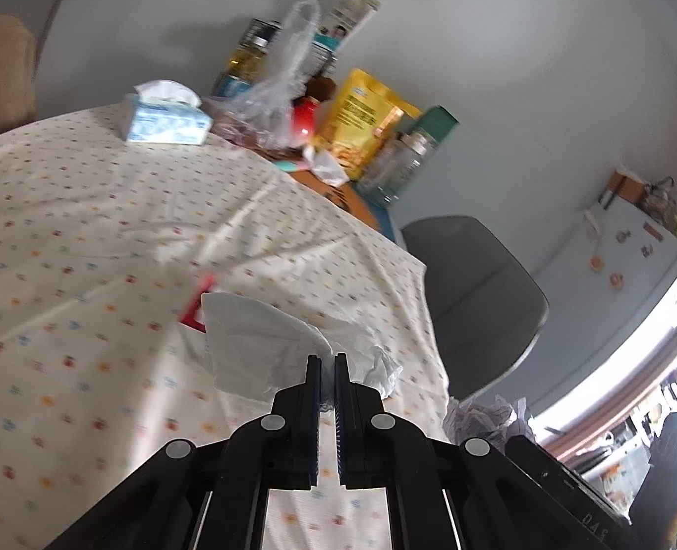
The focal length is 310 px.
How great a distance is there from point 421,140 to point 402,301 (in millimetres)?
511

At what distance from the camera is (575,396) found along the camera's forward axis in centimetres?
77.0

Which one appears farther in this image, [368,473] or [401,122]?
[401,122]

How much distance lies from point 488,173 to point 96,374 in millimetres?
1150

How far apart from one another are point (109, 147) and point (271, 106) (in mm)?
376

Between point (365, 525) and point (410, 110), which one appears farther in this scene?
point (410, 110)

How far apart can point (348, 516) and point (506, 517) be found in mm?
173

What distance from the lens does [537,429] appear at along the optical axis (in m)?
0.873

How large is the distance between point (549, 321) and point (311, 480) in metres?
1.213

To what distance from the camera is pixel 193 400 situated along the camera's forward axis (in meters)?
0.170

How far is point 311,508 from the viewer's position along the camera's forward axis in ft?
0.519

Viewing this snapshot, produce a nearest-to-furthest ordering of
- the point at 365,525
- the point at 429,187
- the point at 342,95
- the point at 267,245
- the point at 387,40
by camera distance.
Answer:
the point at 365,525 → the point at 267,245 → the point at 342,95 → the point at 387,40 → the point at 429,187

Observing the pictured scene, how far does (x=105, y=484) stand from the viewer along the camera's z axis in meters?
0.094

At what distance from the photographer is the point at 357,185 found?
2.713 feet

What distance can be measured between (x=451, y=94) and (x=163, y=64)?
101.8cm

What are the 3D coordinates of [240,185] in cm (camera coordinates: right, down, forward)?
(-14.5, -13.6, 42.7)

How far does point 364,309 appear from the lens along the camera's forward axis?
0.377m

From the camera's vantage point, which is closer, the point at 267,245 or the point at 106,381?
the point at 106,381

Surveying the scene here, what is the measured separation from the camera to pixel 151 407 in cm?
14.6

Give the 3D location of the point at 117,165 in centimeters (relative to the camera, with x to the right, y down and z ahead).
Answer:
(-26.9, -13.9, 28.4)

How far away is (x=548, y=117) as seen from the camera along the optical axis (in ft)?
2.660

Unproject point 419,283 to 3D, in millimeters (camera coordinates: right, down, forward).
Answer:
(153, 15, 566)

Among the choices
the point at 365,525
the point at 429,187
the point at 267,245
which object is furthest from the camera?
the point at 429,187
